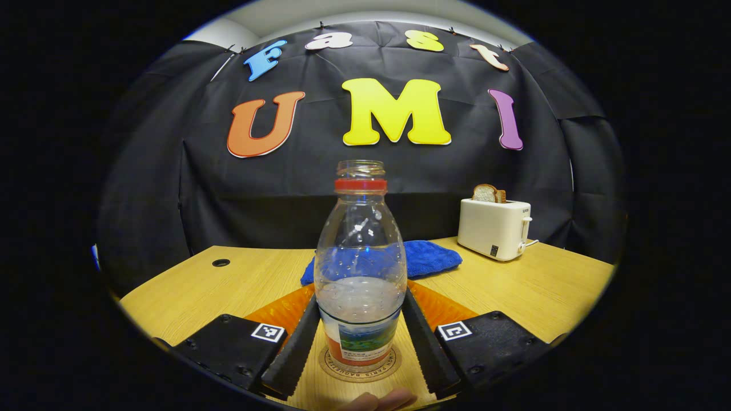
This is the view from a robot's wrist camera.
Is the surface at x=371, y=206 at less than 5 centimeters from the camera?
No

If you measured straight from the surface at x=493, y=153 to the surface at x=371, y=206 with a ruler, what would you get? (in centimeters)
59.0 centimeters

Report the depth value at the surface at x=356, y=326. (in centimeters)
The surface at x=356, y=326 sits about 9.0 centimeters away.

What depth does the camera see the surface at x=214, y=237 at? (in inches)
It's 18.5 inches away.

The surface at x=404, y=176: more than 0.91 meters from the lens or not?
No

